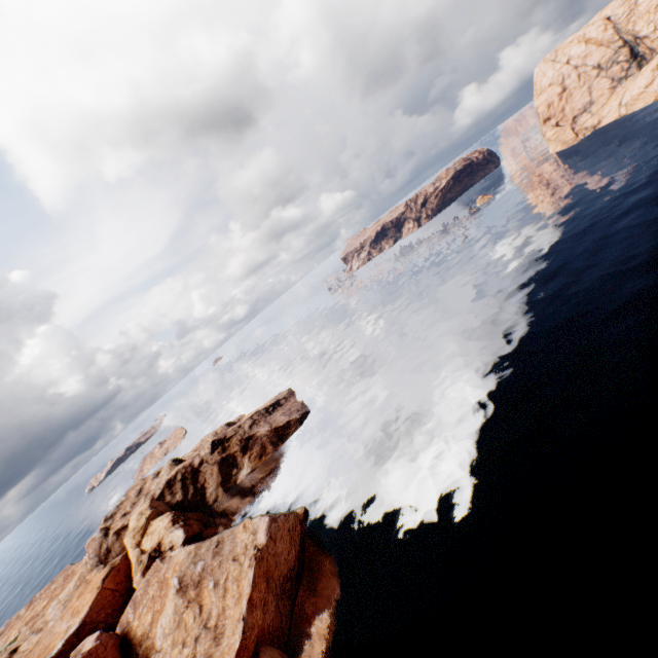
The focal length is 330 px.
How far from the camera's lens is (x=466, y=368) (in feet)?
164

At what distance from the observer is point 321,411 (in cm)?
7119

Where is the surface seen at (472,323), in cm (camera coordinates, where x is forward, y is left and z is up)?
(5944, -2591, 102)

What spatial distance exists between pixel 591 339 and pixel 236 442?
65.2m

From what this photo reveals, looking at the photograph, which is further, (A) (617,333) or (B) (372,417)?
(B) (372,417)

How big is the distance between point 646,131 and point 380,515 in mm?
105056

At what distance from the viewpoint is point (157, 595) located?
42.6 meters

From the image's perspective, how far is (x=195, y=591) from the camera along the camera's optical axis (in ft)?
125

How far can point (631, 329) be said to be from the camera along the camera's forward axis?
36.0 metres

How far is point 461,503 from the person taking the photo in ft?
108

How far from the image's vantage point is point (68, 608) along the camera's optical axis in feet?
174

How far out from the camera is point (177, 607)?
38.5 meters

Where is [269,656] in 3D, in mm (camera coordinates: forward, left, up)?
(29438, 5290, -29300)

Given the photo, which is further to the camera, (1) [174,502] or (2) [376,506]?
(1) [174,502]

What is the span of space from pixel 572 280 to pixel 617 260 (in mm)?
5686

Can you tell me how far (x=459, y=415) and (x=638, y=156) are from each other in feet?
239

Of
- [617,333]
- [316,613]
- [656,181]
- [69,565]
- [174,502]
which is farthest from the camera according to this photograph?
[69,565]

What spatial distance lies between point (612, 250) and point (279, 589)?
64.0 meters

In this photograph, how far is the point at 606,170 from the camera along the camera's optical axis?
7500cm

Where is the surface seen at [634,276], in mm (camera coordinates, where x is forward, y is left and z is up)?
(42250, -39279, 6800)

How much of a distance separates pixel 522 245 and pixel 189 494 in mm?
89698

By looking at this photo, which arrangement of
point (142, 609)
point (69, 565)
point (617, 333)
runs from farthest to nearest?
point (69, 565)
point (142, 609)
point (617, 333)

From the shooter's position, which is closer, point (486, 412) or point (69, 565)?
point (486, 412)
